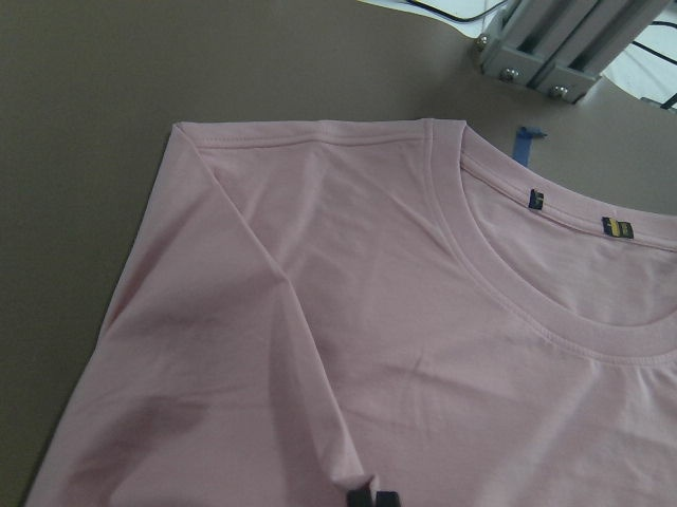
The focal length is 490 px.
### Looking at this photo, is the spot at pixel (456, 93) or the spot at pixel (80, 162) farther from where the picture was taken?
The spot at pixel (456, 93)

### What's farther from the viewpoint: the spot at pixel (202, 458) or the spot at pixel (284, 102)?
The spot at pixel (284, 102)

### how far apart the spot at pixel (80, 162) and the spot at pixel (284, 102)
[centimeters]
Approx. 10.4 centimeters

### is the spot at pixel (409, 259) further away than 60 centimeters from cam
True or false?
False

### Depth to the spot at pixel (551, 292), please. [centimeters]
Approx. 25.5 centimeters

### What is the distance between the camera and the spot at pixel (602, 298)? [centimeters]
Approx. 26.0 centimeters

